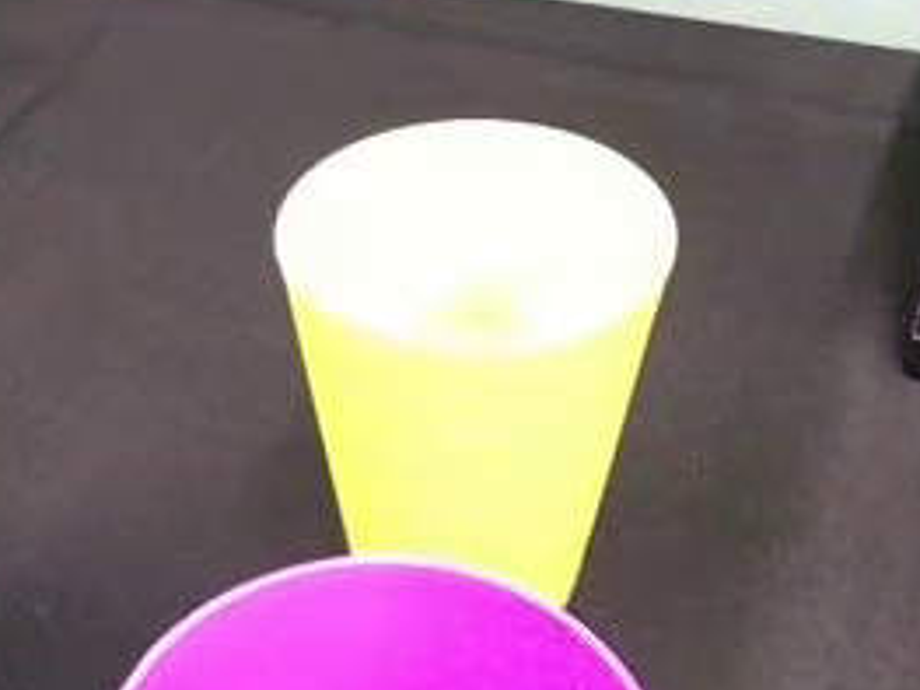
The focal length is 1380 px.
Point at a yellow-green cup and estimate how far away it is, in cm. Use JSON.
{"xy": [477, 267], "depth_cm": 25.3}
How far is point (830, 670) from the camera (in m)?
0.256
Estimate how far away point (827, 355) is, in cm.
31.8
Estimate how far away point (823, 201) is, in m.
0.359
